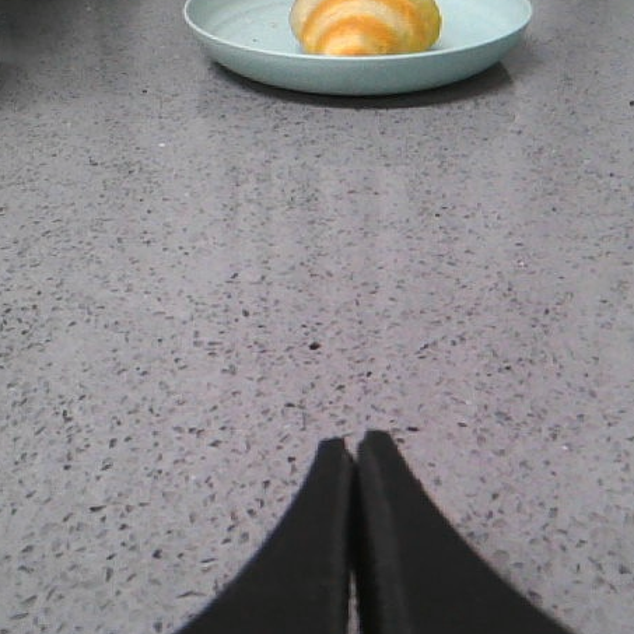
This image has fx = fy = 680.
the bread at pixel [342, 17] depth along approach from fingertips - 279 mm.
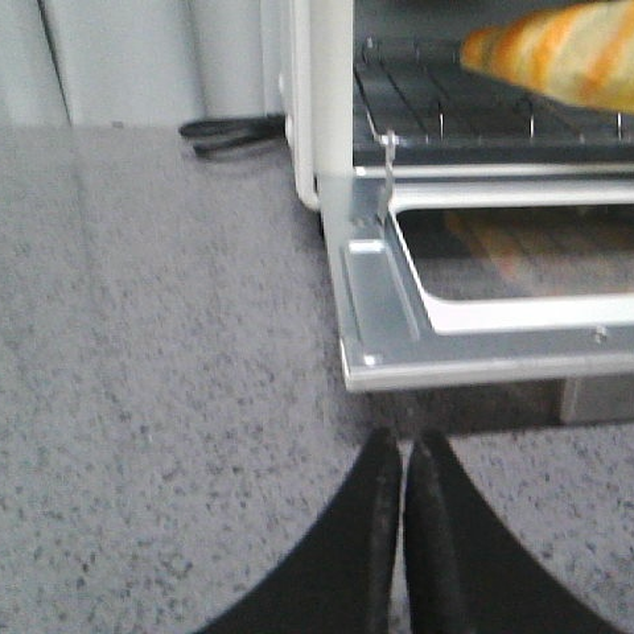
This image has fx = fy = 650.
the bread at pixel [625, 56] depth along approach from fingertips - 209 mm.
